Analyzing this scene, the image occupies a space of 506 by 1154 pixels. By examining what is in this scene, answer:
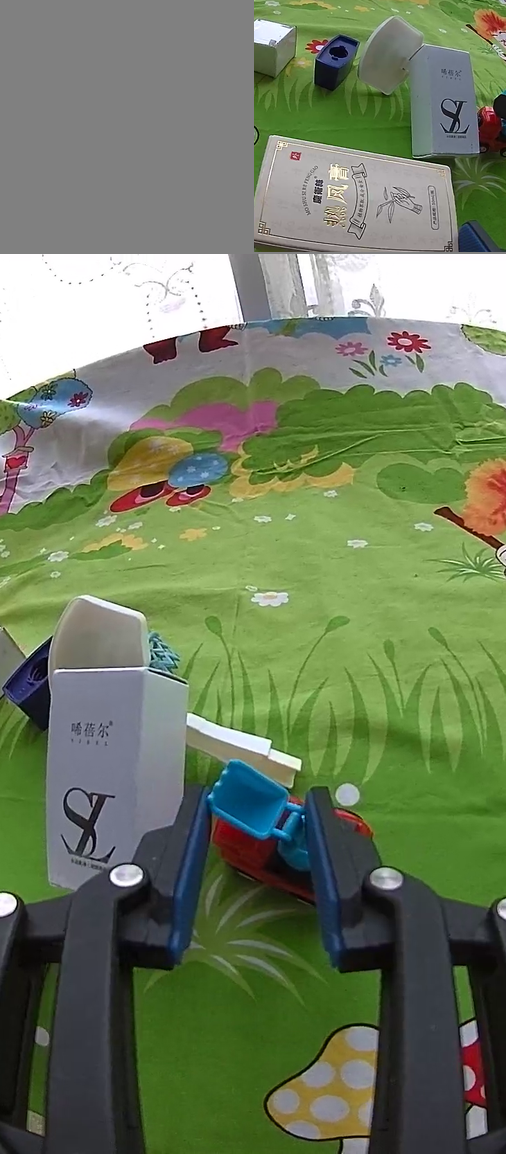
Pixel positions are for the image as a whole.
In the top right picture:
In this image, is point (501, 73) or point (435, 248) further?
point (501, 73)

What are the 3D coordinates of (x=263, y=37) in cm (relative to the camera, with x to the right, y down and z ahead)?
(-9.6, -7.7, 19.0)

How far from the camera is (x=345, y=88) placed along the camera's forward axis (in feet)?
0.739

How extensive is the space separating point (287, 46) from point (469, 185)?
0.197 meters

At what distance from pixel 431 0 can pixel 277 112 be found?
345 mm

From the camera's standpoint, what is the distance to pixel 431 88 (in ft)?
0.578

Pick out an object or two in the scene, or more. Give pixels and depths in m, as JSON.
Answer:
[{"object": "white rounded container", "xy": [389, 53], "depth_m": 0.212}, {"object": "silver-white cube box", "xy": [265, 47], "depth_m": 0.186}, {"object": "cream ointment box", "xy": [353, 200], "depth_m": 0.104}, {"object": "small dark blue box", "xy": [336, 61], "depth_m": 0.208}]

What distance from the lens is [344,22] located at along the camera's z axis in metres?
0.298

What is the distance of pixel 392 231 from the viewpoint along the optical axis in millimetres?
102

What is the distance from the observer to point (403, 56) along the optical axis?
217mm

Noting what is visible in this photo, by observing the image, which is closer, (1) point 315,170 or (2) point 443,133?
(1) point 315,170

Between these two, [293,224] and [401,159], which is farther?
[401,159]

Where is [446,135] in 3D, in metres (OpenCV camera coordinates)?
(0.047, 0.006, 0.173)

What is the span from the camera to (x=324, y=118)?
199 millimetres

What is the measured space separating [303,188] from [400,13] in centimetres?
32.8

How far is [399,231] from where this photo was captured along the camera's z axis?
10.2 centimetres

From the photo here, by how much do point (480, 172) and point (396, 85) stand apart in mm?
108

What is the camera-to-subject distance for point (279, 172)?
10.1 cm
